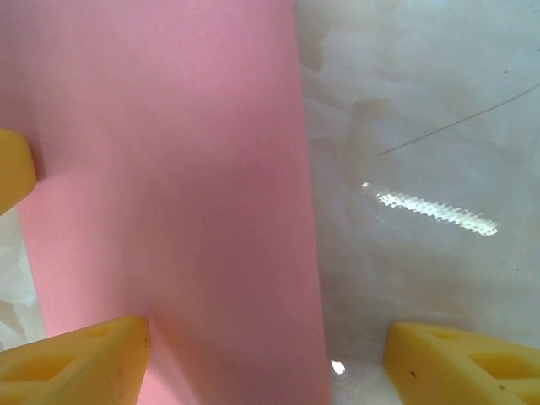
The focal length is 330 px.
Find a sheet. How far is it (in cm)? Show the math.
Position in the image: (169, 169)
Endpoints: (20, 216), (310, 187)
Apparent span = √((310 − 20)² + (216 − 187)²) = 291 px
True span ≈ 7.7 cm
Distance from the camera = focal length × true span / apparent span = 330 × 7.7 / 291 = 8.7 cm
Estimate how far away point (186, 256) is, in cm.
8.7
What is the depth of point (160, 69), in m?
0.078
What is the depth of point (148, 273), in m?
0.089
